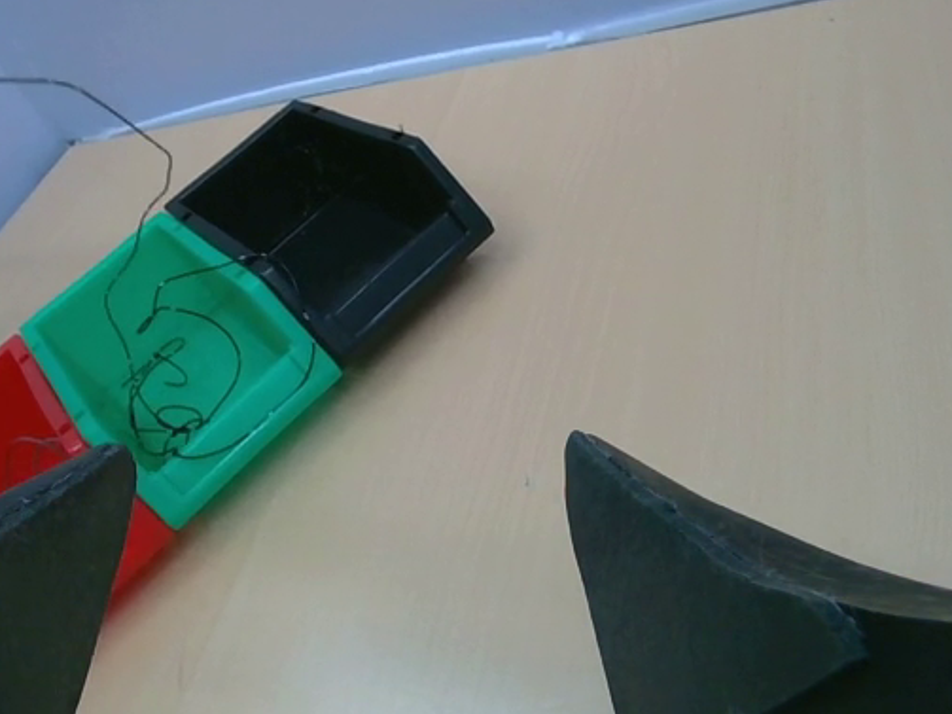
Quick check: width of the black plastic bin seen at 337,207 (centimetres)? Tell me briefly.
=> It measures about 12.0 centimeters.
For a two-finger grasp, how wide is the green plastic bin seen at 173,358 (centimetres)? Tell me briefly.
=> Somewhere near 12.1 centimeters.
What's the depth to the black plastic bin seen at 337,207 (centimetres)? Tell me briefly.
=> About 55.2 centimeters from the camera.
